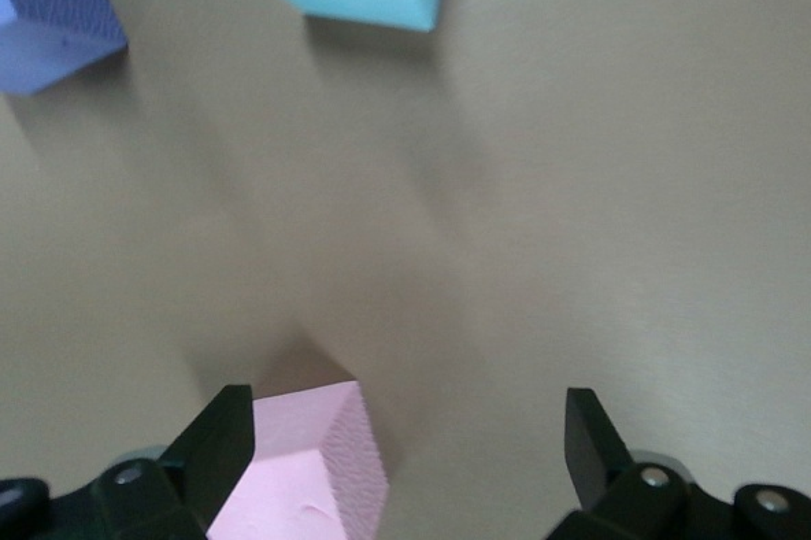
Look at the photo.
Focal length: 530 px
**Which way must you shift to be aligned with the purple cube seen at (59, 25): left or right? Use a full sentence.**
Aligning the TCP with the purple cube seen at (59, 25) requires a shift to the left.

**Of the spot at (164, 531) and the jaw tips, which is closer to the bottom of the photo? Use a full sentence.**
The spot at (164, 531) is closer to the bottom edge than the jaw tips.

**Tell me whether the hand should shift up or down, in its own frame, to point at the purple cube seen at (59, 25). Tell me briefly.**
Move the gripper up.

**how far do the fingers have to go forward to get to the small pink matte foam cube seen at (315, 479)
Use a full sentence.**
Along the gripper's pointing direction, the small pink matte foam cube seen at (315, 479) lies ahead of the fingertips by 3.7 cm.

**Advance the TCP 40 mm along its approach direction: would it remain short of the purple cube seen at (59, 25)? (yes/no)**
yes

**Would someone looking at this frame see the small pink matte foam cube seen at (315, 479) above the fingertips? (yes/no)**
No.

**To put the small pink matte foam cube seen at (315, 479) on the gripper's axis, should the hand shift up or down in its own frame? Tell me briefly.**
Move the gripper down.

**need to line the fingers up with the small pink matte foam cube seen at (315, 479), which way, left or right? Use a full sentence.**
To bring the tool in line with the small pink matte foam cube seen at (315, 479), nudge it left.

